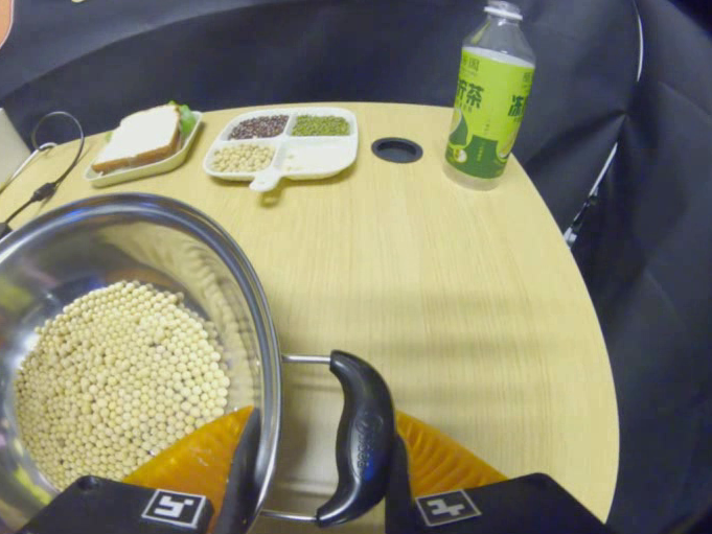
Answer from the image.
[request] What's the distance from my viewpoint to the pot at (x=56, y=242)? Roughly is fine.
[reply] About 17 cm.
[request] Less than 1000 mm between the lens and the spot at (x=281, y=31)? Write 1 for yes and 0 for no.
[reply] 1
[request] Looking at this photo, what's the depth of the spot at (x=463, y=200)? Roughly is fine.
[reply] About 30 cm.
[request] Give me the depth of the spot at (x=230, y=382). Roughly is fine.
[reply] About 17 cm.
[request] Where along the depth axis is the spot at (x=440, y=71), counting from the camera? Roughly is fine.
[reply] About 50 cm.
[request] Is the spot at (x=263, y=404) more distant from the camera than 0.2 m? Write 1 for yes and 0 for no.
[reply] 0
